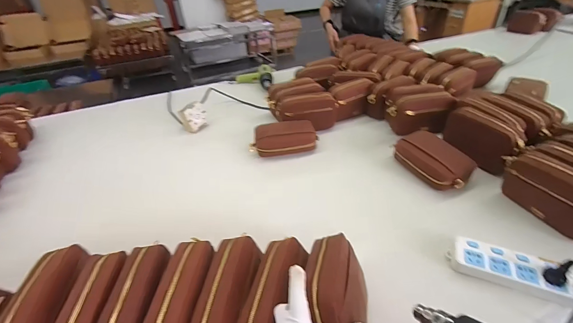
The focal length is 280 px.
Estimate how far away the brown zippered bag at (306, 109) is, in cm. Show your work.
Opposite edges: (275, 116), (337, 107)
Physical size ≈ 21.3 cm
Size in the image = √((337 - 275)² + (116 - 107)²) = 63 px
Depth = focal length × physical size / size in the image = 280 × 21.3 / 63 = 94.7 cm
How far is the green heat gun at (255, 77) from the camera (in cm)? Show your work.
Opposite edges: (236, 76), (271, 85)
Physical size ≈ 17.3 cm
Size in the image = √((271 - 236)² + (85 - 76)²) = 36 px
Depth = focal length × physical size / size in the image = 280 × 17.3 / 36 = 134.6 cm
